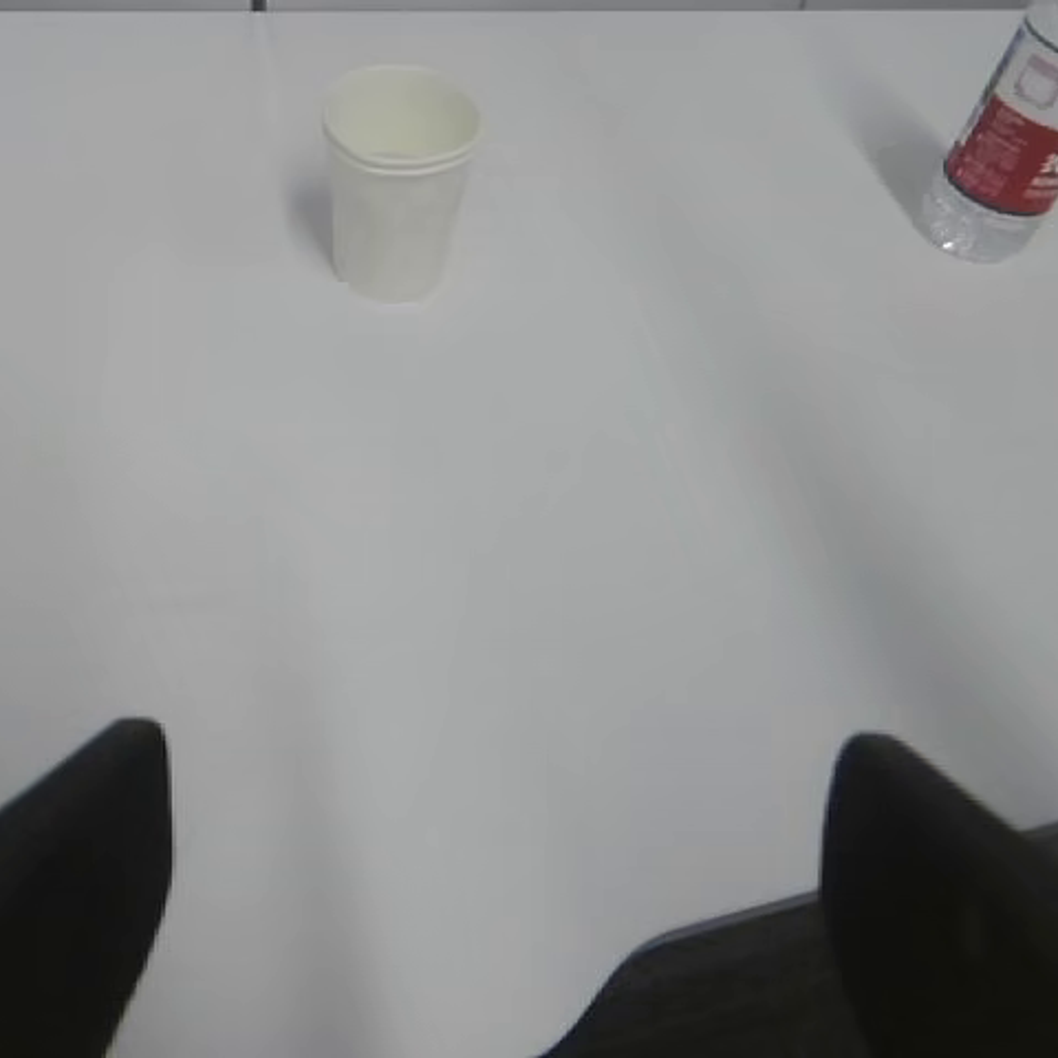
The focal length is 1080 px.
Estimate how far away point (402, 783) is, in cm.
35.9
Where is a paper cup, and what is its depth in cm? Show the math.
Location: (404, 179)
Opposite edges: (356, 290), (416, 66)
Size in pixels = √((416 − 356)² + (290 − 66)²) = 232 px
Real size ≈ 10.1 cm
Distance from the camera = focal length × real size / size in pixels = 1080 × 10.1 / 232 = 47.0 cm
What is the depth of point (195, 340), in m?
0.47
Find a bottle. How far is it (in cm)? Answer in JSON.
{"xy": [1030, 133], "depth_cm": 51.6}
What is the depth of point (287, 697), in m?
0.37
